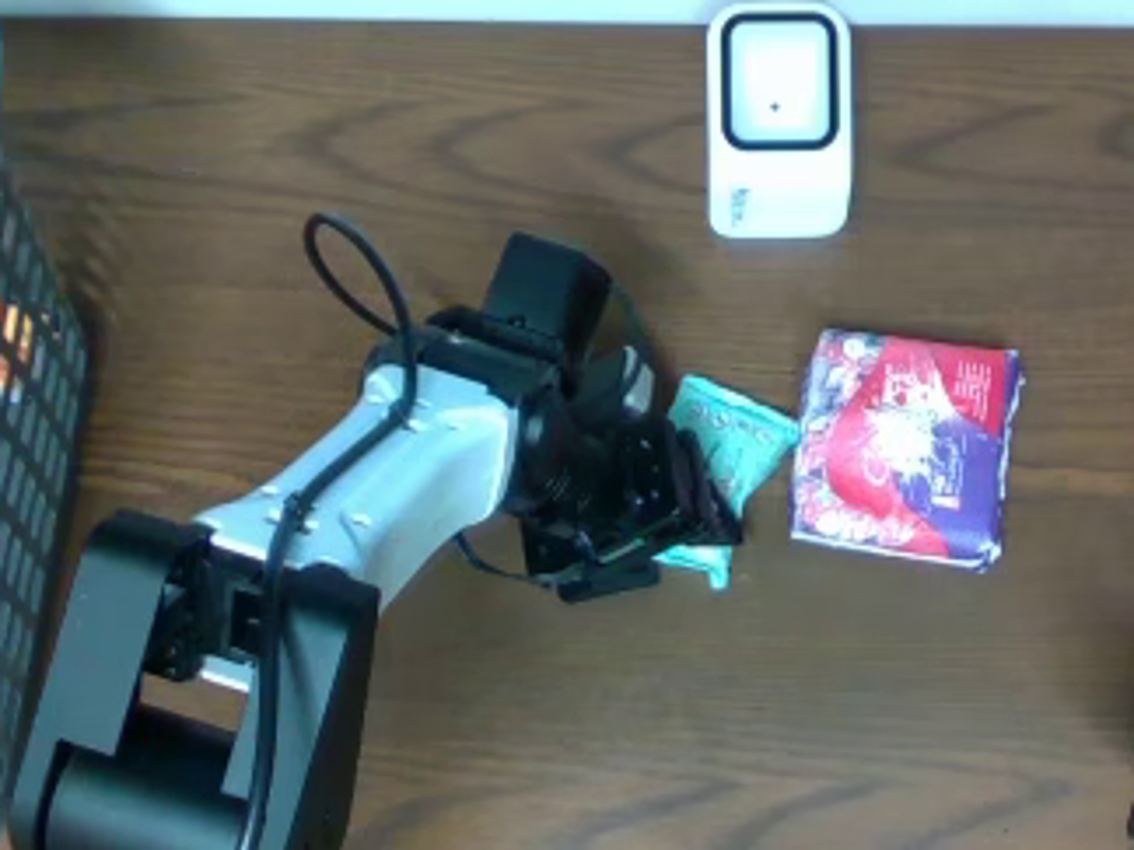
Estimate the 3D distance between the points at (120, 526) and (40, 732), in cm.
7.0
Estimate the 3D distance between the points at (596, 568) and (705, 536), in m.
0.061
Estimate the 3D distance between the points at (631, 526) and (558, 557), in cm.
4.9
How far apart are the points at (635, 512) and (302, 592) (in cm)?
34.5
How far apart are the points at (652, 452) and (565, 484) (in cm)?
6.5
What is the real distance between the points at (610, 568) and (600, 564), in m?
0.008
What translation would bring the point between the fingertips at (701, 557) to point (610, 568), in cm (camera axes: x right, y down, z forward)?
-5.0, 0.7, -7.7
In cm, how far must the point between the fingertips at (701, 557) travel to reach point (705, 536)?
9.3
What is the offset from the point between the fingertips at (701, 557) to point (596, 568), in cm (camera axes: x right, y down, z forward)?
-5.7, 0.7, -7.9
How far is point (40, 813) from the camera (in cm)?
50.7
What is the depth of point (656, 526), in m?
0.820
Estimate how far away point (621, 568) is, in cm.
85.0
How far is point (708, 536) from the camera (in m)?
0.834
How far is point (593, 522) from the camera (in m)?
0.817
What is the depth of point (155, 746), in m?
0.517
